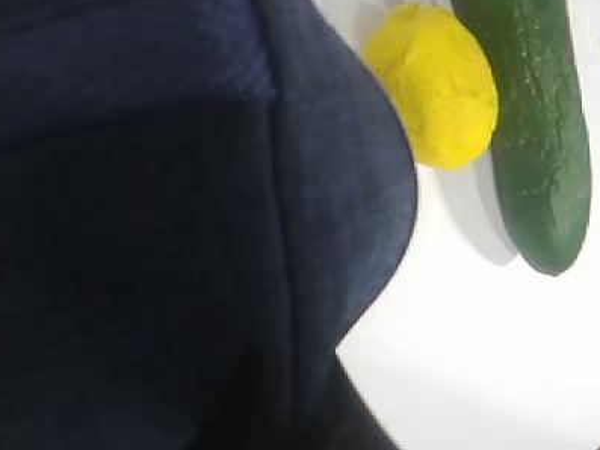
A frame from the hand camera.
Work out which of the spot at 209,446 and the lemon @ 432,85 is closer to the camera.
spot at 209,446
what depth is the cucumber @ 525,70 at
[m]
0.288
Find the distance between the spot at 228,414 and the camera. [m]
0.095
The lemon @ 432,85 to the cucumber @ 525,70, how far (m)?
0.041
the depth at the spot at 507,268 (m)?
0.357
Check the photo: how much farther is the spot at 526,387 than the spot at 281,204 (m)?
0.270
What's the camera's distance to the spot at 24,397 (m)?
0.109
What is the depth value of the spot at 160,65 (m)?
0.102
